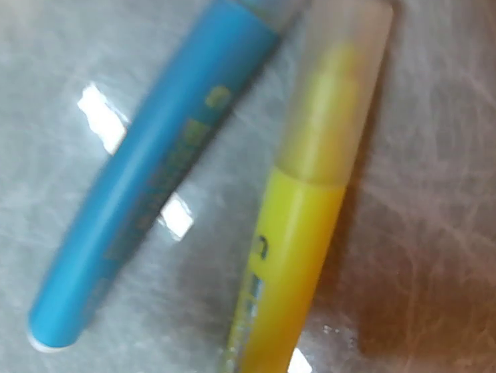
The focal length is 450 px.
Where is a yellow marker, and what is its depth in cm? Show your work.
Location: (348, 25)
Edges: (255, 233), (326, 251)
Size in pixels = sqrt((326 - 255)^2 + (251 - 233)^2) = 73 px
Actual size ≈ 1.5 cm
Depth = focal length * actual size / size in pixels = 450 * 1.5 / 73 = 9.2 cm
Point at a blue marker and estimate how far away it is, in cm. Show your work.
Location: (238, 30)
Edges: (157, 80), (218, 123)
Size in pixels = sqrt((218 - 157)^2 + (123 - 80)^2) = 75 px
Actual size ≈ 1.5 cm
Depth = focal length * actual size / size in pixels = 450 * 1.5 / 75 = 9.0 cm
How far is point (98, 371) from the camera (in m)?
0.116
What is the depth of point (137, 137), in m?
0.088
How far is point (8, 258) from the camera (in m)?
0.112
